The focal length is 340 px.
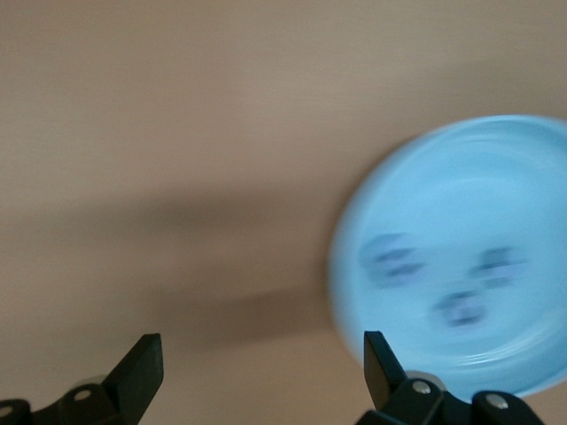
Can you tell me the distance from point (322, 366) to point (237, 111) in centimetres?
19.4

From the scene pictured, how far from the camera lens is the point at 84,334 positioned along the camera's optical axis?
0.824 ft

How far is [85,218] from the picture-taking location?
0.234m

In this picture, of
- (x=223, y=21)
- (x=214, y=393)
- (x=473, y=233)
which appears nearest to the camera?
(x=223, y=21)

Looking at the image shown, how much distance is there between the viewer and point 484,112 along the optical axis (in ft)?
0.730

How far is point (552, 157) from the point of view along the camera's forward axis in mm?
218

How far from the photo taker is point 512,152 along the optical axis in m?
0.220

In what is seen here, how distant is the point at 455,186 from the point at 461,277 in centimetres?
6.5

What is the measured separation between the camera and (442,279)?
0.240 m

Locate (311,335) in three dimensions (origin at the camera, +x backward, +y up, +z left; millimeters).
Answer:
(-253, -90, -19)

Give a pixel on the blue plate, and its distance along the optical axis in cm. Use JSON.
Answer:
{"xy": [461, 177], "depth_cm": 22.6}

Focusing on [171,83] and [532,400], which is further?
[532,400]

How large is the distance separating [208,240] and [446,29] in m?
0.206

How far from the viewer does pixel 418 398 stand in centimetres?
9.8

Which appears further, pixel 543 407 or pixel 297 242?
pixel 543 407

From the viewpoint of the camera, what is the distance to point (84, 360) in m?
0.255

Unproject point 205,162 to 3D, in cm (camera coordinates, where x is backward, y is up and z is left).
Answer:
(-22.7, 3.4, 5.3)

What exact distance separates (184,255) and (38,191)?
4.20 inches
